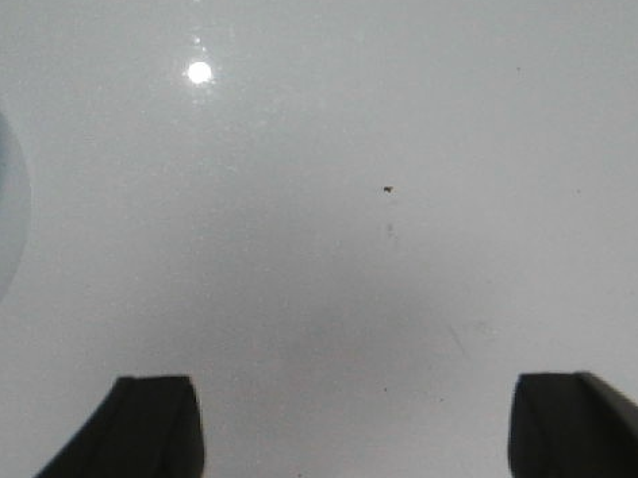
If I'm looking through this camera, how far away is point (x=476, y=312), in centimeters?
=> 30.9 centimeters
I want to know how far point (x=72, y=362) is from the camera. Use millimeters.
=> 319 millimeters
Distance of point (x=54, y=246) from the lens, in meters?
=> 0.335 meters
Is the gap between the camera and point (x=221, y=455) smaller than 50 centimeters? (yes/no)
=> yes
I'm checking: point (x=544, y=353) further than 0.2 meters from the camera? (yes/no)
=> yes
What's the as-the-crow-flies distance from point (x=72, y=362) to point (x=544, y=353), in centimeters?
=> 22.0 centimeters
